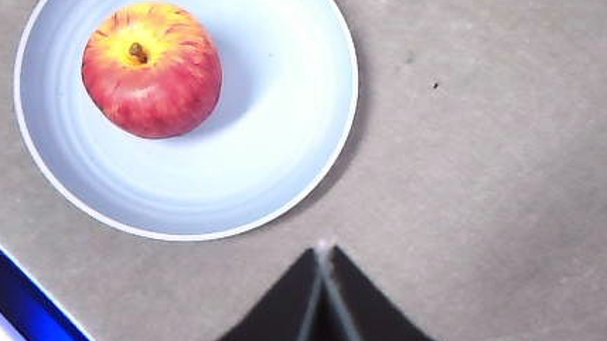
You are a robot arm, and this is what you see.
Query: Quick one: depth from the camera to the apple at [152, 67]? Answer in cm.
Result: 32.9 centimetres
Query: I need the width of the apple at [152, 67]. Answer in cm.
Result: 7.4 centimetres
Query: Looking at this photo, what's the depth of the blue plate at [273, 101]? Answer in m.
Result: 0.405 metres
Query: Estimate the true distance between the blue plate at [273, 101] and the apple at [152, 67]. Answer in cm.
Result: 9.6 centimetres
